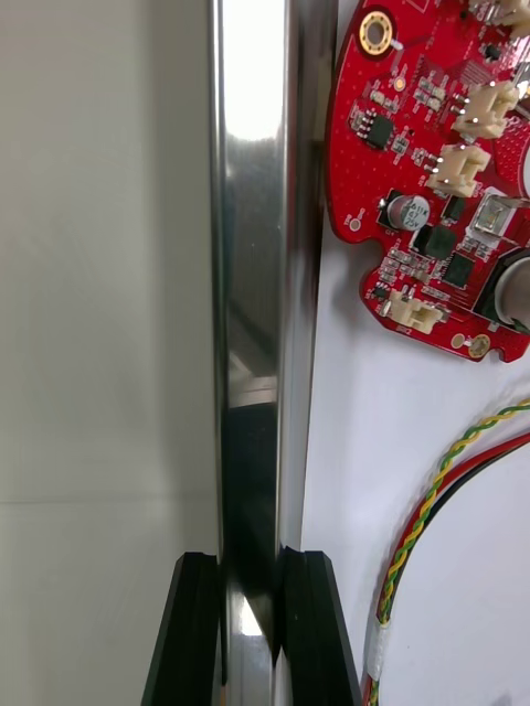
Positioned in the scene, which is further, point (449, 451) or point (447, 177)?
point (449, 451)

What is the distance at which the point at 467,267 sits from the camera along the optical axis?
0.126 m

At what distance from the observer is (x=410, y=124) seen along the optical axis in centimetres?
11.0

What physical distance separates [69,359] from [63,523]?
2.37 inches

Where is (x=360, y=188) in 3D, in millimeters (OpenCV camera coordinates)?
(27, -43, 114)

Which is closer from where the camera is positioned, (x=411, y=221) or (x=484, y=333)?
(x=411, y=221)

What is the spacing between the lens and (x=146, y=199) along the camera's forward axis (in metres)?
0.123

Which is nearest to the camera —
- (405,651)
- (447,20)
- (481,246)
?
(447,20)

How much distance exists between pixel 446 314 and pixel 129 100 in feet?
0.354

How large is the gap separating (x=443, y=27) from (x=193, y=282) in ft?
0.296

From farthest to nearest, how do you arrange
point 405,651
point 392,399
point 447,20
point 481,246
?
point 405,651 > point 392,399 > point 481,246 > point 447,20

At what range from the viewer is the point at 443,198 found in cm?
11.8

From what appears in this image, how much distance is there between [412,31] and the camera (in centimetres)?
10.3

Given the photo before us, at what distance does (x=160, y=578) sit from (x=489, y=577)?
0.129 metres

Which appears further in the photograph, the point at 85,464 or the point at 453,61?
the point at 85,464

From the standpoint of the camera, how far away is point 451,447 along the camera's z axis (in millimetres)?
152

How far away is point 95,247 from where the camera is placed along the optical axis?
12.5cm

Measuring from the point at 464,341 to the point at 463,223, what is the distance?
36mm

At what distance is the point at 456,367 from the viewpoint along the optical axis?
14.4cm

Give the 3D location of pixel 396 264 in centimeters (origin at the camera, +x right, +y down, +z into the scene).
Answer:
(4.0, -2.5, 12.3)

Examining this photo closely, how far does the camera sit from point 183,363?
0.138 metres

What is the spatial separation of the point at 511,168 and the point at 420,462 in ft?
0.317

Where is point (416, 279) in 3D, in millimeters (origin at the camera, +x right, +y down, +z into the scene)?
(46, -21, 125)
